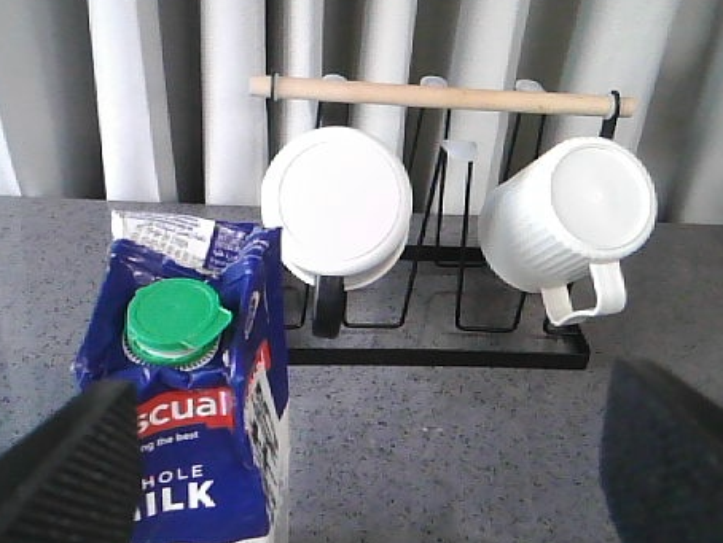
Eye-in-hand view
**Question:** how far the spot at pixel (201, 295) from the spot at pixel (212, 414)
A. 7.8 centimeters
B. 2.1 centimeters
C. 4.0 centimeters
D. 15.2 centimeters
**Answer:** C

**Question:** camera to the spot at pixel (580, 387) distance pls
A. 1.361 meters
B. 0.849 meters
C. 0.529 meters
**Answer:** C

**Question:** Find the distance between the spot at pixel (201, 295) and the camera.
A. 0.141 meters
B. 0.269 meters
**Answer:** B

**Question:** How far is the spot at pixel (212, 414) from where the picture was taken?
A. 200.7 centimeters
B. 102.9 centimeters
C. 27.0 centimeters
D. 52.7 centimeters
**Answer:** C

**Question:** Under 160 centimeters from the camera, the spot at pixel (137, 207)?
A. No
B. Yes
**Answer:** B

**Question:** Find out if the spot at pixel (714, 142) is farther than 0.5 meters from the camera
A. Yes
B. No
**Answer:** A

